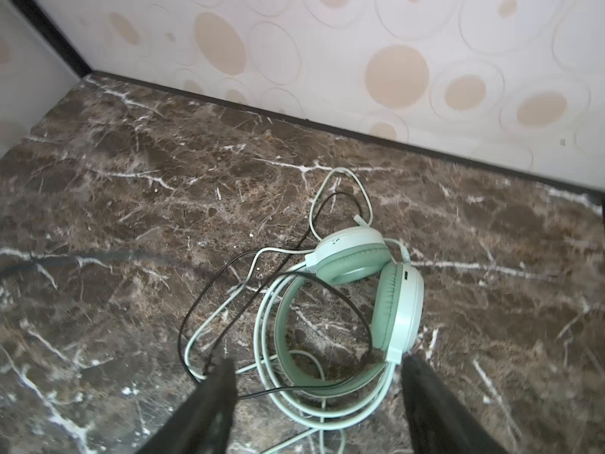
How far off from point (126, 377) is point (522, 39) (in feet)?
2.181

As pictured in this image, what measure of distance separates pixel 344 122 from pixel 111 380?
54.8cm

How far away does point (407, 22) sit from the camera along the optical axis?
0.339m

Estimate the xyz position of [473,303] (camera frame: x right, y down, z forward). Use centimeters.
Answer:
(24.5, 10.2, 34.7)

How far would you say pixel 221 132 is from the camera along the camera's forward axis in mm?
533

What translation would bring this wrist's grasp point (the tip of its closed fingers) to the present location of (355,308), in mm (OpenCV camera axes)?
(71, 60, 267)

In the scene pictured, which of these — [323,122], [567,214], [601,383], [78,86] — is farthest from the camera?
[78,86]

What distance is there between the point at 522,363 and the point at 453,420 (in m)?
0.372

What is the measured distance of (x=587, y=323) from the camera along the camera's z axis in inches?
12.51

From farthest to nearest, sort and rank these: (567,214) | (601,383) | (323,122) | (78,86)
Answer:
(78,86)
(323,122)
(567,214)
(601,383)

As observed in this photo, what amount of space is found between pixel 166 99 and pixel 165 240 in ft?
1.087

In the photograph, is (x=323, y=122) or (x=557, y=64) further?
(x=323, y=122)

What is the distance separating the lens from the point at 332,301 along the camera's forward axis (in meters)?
0.373

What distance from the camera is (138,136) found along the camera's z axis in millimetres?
551

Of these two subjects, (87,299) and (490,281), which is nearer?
(490,281)

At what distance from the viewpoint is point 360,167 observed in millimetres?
461

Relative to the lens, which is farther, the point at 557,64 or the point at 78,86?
the point at 78,86

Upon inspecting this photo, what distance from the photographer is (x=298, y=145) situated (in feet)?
1.636

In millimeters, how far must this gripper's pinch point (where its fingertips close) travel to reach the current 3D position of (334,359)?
277

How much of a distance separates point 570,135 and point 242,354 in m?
0.583

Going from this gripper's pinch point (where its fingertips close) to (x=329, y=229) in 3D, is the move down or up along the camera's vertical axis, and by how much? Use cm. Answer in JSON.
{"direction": "up", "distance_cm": 4.6}

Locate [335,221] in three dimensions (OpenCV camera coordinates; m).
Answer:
(0.057, -0.009, 0.424)

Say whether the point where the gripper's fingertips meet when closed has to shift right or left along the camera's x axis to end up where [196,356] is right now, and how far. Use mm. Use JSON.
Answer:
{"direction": "left", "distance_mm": 150}

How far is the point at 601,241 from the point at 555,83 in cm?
23.8

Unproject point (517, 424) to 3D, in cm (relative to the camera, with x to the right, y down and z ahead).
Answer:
(25.9, 22.2, 28.8)

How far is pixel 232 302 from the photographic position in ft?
1.276

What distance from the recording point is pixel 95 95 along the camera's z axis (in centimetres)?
62.1
